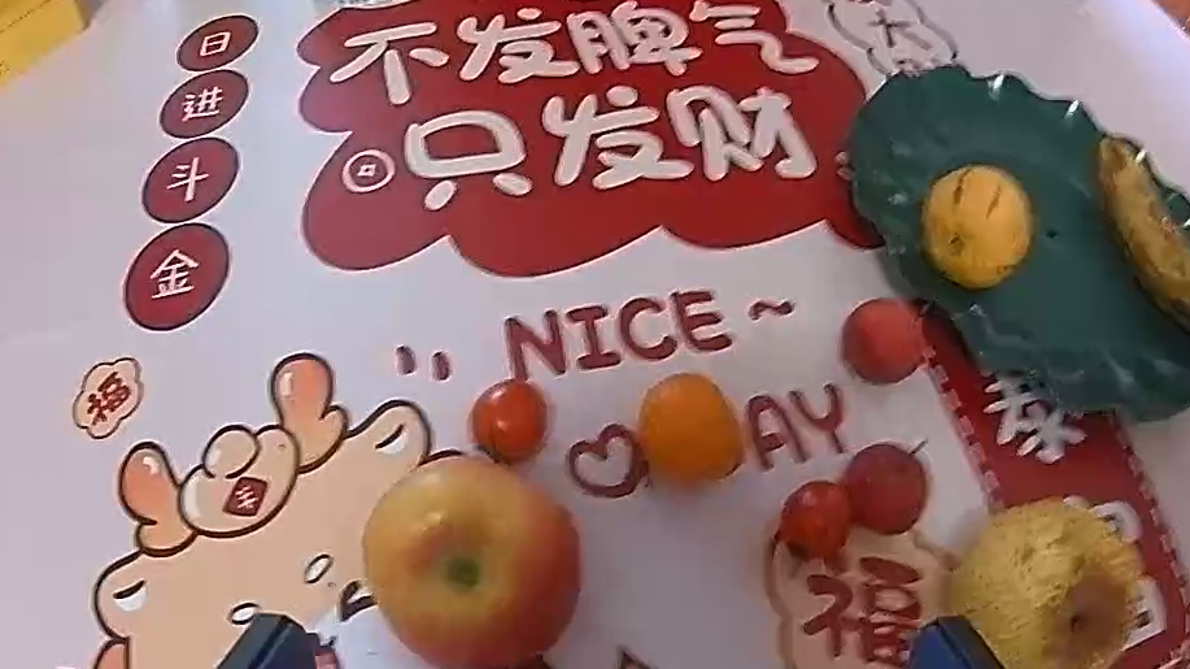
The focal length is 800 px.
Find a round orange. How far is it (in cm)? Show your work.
Location: (688, 429)
Endpoints: (667, 378), (712, 482)
Apparent size = sqrt((712 - 667)^2 + (482 - 378)^2) = 113 px
Physical size ≈ 3.9 cm
Depth = focal length * physical size / apparent size = 800 * 3.9 / 113 = 27.6 cm
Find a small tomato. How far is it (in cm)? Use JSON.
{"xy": [506, 416], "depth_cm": 27.7}
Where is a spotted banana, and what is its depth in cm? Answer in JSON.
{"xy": [1172, 244], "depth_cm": 33.6}
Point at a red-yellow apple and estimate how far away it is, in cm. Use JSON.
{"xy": [471, 563], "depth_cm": 21.9}
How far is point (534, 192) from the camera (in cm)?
36.3
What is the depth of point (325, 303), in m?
0.323
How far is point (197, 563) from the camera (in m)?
0.261
